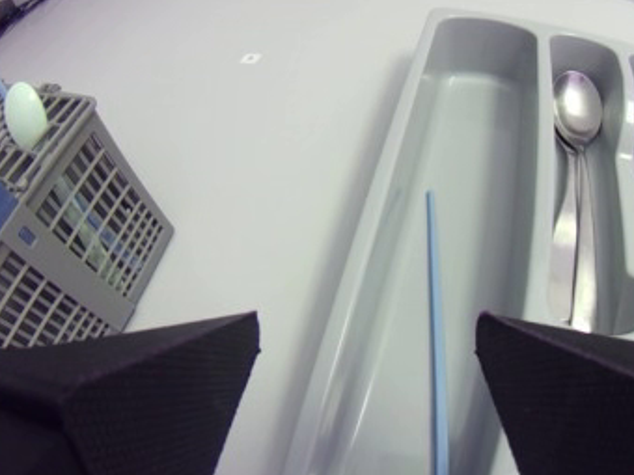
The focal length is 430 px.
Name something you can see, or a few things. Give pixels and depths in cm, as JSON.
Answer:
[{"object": "pale green spoon", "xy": [23, 110], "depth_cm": 16.8}, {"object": "thin blue stick", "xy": [437, 338], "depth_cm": 21.0}]

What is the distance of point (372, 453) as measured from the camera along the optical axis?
0.186 metres

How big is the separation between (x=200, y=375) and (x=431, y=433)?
0.148 meters

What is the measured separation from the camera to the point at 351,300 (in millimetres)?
184

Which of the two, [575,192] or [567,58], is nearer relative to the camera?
[575,192]

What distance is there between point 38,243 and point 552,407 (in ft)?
0.674

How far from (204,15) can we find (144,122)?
19.5 cm

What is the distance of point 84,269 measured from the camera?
201mm

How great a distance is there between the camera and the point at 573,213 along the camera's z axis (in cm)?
22.8

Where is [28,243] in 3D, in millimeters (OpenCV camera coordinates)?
(-134, 5, 164)

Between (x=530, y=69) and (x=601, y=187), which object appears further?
(x=530, y=69)

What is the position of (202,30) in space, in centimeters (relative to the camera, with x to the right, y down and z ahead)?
(-14.0, -23.6, 44.0)

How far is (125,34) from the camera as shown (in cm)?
48.8

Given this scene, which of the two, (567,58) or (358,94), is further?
(358,94)

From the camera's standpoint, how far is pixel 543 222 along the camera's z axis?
181mm

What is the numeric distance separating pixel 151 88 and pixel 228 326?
0.376 meters

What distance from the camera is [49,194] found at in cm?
17.3

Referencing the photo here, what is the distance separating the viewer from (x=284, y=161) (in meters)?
0.301
